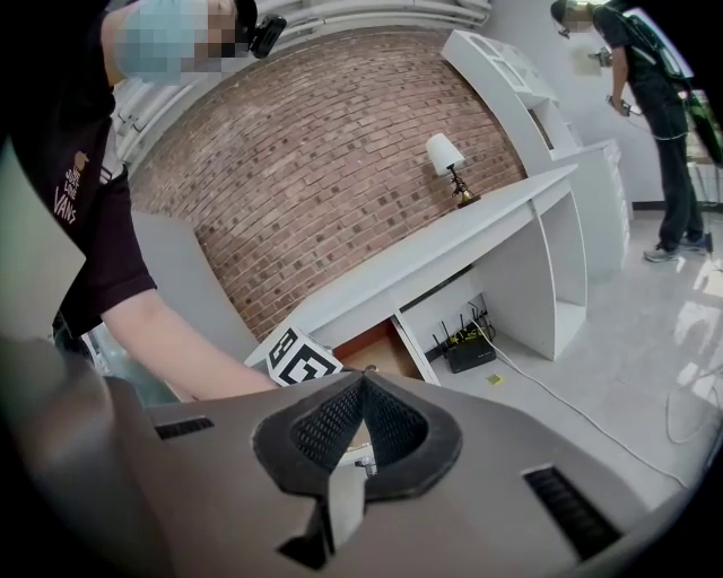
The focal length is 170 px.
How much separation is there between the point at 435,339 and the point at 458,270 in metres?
0.697

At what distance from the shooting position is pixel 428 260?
0.967 ft

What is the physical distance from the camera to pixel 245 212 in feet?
2.644

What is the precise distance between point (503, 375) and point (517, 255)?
568mm

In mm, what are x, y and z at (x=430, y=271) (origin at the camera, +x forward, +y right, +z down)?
(371, 157, -33)

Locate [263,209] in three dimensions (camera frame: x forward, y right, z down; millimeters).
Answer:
(815, -542, -422)

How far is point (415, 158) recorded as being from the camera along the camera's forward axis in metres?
0.833

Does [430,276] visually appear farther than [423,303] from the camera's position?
No

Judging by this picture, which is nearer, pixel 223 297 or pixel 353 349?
pixel 353 349

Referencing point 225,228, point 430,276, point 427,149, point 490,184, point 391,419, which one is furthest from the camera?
point 490,184

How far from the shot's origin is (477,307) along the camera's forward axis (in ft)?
2.983

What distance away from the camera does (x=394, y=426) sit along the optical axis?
0.221 feet

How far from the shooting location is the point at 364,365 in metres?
0.490

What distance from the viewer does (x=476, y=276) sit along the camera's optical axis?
84.0 centimetres

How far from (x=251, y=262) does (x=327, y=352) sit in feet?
2.968

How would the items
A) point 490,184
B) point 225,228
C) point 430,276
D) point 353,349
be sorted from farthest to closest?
point 490,184 → point 225,228 → point 353,349 → point 430,276

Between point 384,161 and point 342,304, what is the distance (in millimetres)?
906

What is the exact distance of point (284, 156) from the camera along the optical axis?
770 mm

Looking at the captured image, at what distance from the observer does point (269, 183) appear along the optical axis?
2.597ft

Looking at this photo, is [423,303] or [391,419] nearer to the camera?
[391,419]

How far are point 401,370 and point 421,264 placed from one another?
28.9cm

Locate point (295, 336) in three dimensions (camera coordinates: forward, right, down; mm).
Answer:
(201, -84, 64)

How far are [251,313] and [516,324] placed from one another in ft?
4.867
